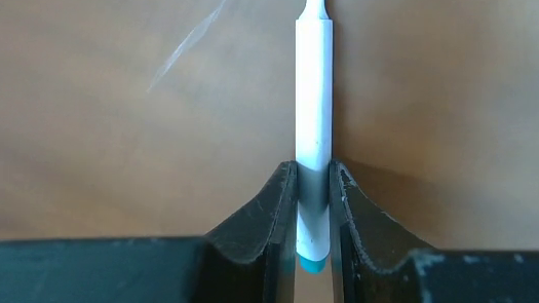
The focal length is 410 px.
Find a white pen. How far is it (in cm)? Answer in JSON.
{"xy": [312, 26], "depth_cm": 13.2}
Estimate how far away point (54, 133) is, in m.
0.184
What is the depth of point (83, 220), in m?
0.193
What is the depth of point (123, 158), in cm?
17.7
